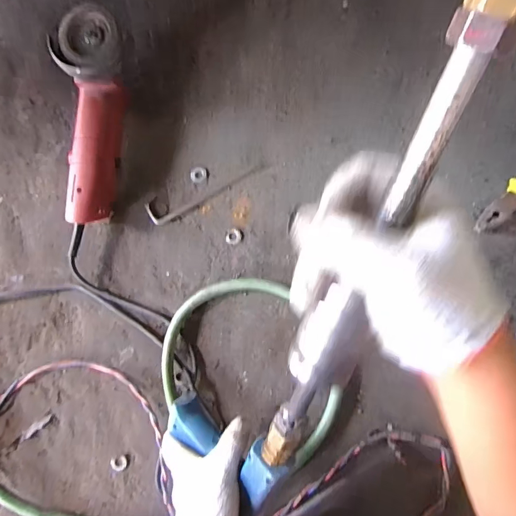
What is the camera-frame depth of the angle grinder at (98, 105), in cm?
56.2
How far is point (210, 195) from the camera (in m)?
0.60
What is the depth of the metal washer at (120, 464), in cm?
58.0
